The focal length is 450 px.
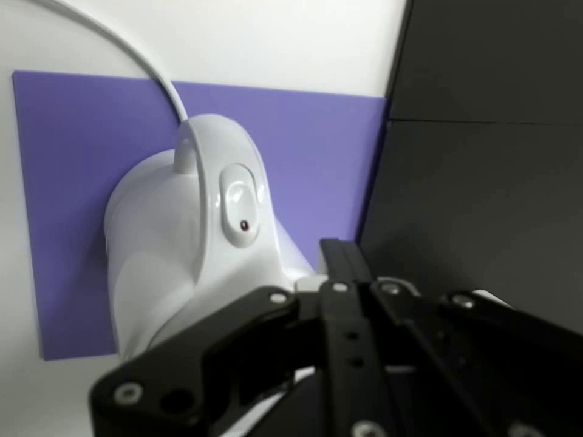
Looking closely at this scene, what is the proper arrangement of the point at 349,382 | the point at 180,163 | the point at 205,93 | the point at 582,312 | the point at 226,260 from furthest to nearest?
the point at 582,312 > the point at 205,93 > the point at 180,163 > the point at 226,260 > the point at 349,382

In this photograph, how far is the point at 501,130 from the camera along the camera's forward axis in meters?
0.456

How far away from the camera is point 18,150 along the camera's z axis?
12.43 inches

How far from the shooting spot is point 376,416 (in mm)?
74

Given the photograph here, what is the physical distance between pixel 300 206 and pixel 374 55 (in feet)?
0.476

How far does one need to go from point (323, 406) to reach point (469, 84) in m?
0.399

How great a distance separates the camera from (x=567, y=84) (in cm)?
45.9

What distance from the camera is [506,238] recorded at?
20.95 inches

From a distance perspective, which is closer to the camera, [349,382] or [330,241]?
[349,382]

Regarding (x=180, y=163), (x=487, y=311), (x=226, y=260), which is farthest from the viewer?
(x=180, y=163)

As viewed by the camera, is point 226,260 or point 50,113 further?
point 50,113

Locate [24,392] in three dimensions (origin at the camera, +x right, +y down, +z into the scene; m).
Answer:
(-0.255, 0.167, 0.409)

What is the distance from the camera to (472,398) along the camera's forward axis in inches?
3.14

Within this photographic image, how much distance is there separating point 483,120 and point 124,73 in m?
0.330

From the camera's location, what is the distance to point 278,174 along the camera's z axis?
39.7cm

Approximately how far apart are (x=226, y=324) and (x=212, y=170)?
0.366 feet

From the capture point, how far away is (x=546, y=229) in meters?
0.548

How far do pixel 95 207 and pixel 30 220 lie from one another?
0.050 m

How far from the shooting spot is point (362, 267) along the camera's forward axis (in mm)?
144

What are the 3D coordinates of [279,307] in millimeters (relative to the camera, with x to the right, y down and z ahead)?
(-3, 23, 116)

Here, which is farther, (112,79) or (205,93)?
(205,93)

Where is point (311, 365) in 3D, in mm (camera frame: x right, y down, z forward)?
(6, 42, 128)

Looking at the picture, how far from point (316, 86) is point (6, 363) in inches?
14.60
